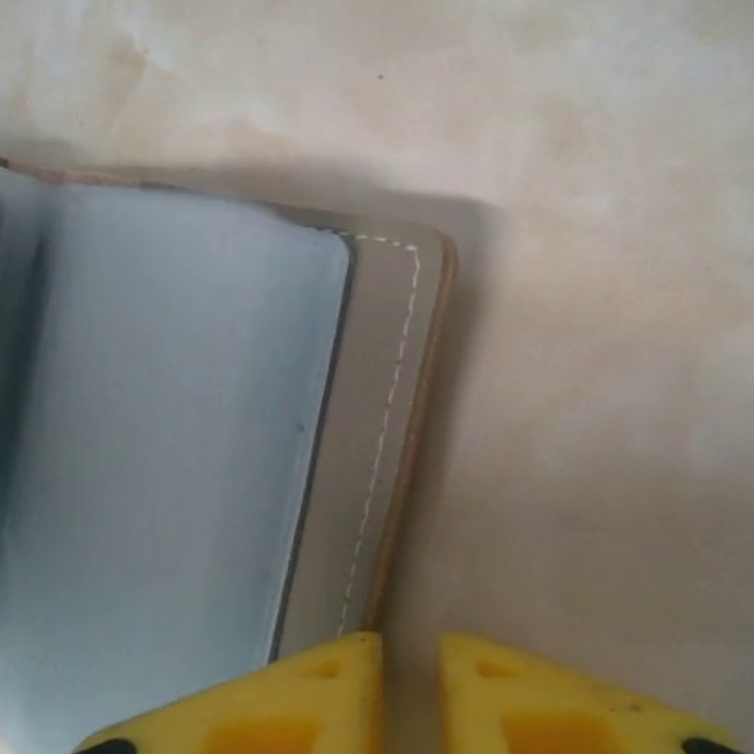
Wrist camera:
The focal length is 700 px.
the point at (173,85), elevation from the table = 0 cm.
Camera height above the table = 9 cm.
